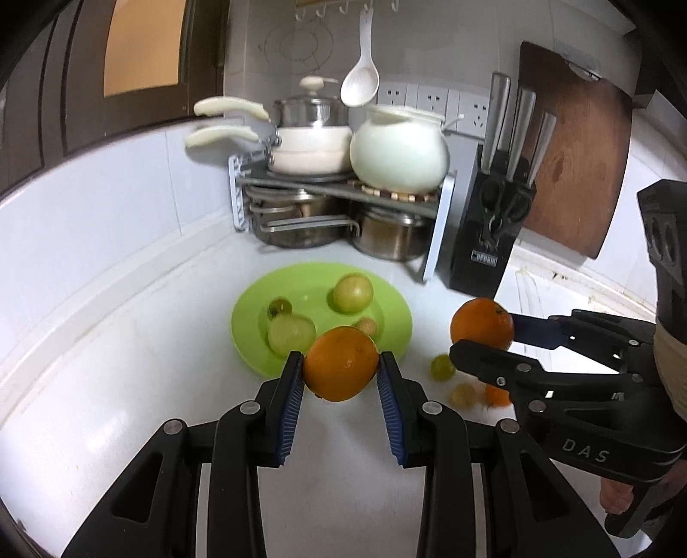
the small green fruit located at (442, 367) depth estimate = 25.8 cm
camera range to the green plate located at (249, 326) = 29.9 cm
straight-line distance the small green fruit located at (442, 367) to the white counter located at (129, 386) = 35.7 cm
the spot at (167, 374) range from camera = 24.5 cm
estimated depth of the white counter located at (129, 386) = 22.0 cm
direct distance the spot at (343, 227)–the green plate located at (249, 326) = 29.5 cm
